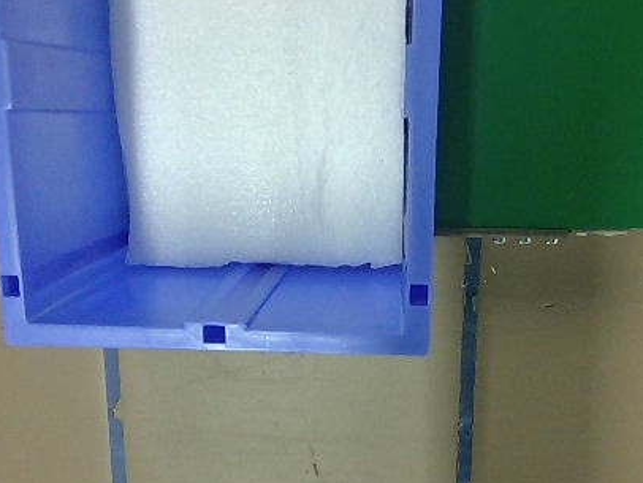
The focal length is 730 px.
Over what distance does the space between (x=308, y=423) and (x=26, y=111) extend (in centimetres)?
26.5

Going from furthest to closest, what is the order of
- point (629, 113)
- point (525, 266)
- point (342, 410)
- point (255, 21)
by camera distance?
point (342, 410) > point (525, 266) > point (255, 21) > point (629, 113)

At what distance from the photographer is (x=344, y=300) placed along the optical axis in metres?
0.40

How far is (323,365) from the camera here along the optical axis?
0.49m

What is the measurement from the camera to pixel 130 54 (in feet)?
1.42

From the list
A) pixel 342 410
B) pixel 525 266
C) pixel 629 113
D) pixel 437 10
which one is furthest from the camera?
pixel 342 410

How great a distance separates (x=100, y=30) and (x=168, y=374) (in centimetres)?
22.1

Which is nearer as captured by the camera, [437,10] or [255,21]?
[437,10]

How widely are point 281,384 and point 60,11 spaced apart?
259 mm

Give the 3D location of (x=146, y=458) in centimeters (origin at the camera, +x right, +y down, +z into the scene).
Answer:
(-12.1, 15.1, 51.5)

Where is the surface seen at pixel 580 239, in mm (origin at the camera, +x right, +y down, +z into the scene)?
(164, -1, 457)

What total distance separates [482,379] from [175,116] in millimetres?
255

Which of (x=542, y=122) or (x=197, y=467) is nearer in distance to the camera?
(x=542, y=122)

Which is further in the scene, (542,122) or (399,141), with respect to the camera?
(399,141)

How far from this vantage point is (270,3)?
0.42m

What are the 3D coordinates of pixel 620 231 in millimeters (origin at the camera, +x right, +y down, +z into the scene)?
(162, -5, 388)

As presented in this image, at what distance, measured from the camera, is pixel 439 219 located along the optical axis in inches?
15.46

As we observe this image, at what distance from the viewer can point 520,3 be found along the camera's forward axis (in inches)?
14.58

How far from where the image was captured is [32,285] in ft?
1.19

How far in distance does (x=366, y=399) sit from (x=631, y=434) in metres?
0.18

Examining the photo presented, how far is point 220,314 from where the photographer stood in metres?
0.36

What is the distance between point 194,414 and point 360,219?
0.18 m

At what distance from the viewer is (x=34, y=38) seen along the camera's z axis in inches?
14.24
